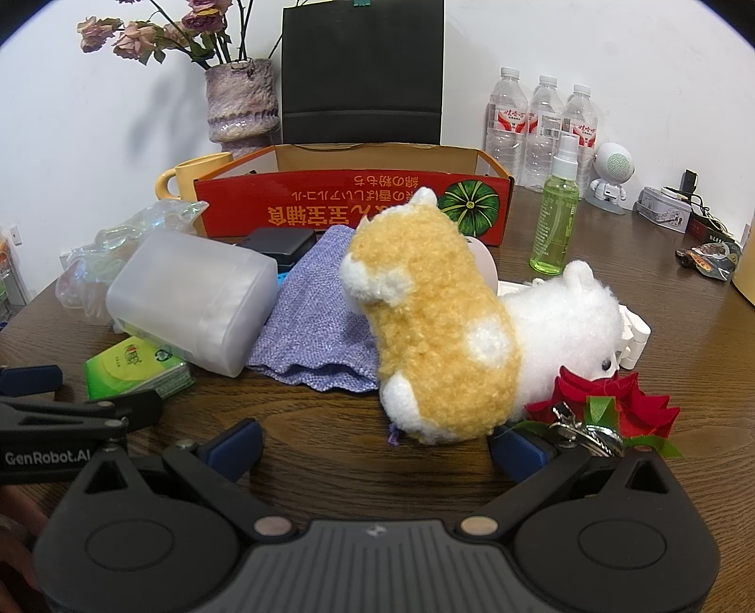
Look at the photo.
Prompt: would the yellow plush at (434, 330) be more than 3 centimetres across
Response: yes

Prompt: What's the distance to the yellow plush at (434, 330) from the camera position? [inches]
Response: 5 inches

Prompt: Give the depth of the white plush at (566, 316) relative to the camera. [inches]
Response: 5 inches

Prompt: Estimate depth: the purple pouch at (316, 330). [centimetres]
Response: 19 centimetres

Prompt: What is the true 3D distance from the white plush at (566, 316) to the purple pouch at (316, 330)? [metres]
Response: 0.13 metres

